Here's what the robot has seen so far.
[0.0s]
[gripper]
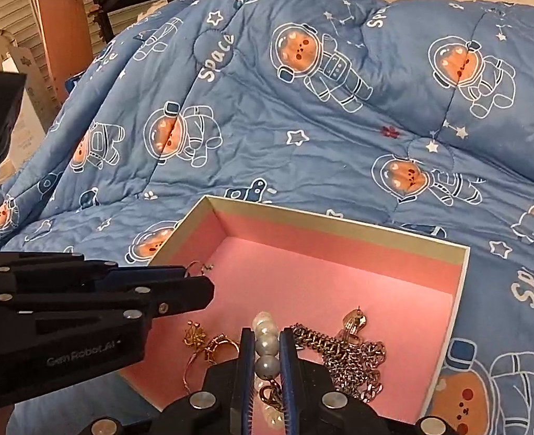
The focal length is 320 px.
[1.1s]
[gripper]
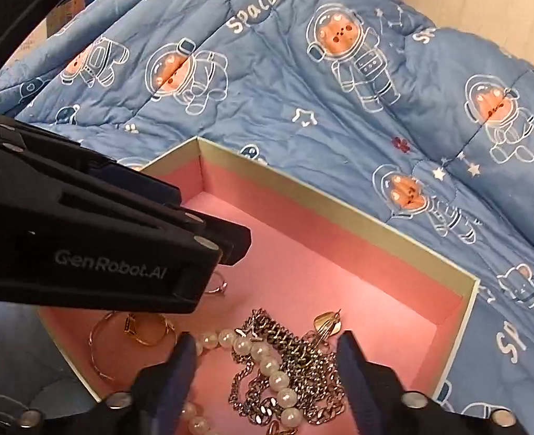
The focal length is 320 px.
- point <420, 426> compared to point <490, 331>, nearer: Point <420, 426>.
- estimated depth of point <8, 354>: 131 millimetres.
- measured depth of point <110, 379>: 139 millimetres.
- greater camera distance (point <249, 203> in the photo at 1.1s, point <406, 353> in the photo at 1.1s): Point <249, 203> in the photo at 1.1s.
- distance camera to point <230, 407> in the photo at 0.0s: 69 millimetres.
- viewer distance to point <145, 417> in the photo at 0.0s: 177 millimetres.
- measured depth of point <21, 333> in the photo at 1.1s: 144 millimetres.
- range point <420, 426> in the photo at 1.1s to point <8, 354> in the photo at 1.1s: 206 millimetres.
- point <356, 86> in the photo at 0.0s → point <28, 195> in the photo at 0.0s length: 506 millimetres.
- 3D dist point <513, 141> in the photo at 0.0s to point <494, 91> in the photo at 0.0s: 56 millimetres.
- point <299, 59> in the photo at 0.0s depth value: 353 millimetres.
